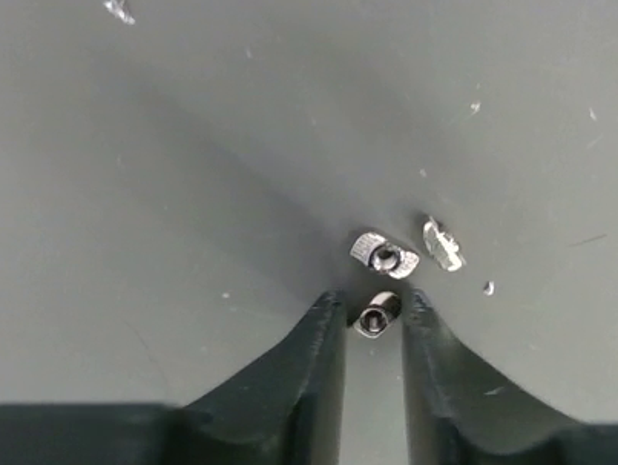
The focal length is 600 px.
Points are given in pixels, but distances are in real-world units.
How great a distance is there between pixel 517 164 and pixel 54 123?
107 millimetres

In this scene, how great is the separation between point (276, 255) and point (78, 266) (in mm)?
49

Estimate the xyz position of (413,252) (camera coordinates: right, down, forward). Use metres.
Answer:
(0.025, 0.005, 0.144)

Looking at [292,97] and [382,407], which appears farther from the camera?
[382,407]

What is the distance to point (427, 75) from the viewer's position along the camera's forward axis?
130mm

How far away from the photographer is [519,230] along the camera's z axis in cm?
14.0

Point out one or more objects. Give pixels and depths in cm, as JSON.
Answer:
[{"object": "silver nut", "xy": [384, 257], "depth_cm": 14.3}, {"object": "small silver screw", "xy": [378, 312], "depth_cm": 14.8}]

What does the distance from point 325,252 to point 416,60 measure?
5.0 cm

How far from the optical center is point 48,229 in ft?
0.50

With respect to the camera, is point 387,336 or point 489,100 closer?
point 489,100

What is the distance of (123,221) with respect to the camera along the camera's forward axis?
0.15m

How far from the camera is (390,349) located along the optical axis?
154mm

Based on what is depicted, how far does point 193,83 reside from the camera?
5.34 inches

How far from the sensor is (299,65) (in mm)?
132

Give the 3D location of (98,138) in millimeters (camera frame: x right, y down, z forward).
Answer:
(-48, -21, 142)

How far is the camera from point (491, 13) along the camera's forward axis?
124mm

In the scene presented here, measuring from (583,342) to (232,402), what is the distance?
10.5cm
